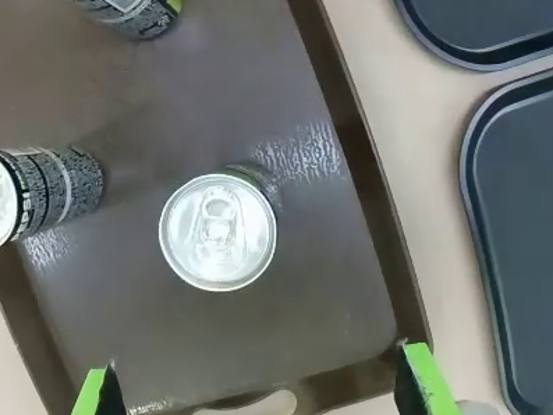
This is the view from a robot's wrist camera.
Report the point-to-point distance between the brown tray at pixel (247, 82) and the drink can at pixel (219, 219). 13.6 cm
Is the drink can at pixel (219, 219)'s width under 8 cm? Yes
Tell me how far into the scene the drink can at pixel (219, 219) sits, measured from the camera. 21.7 cm
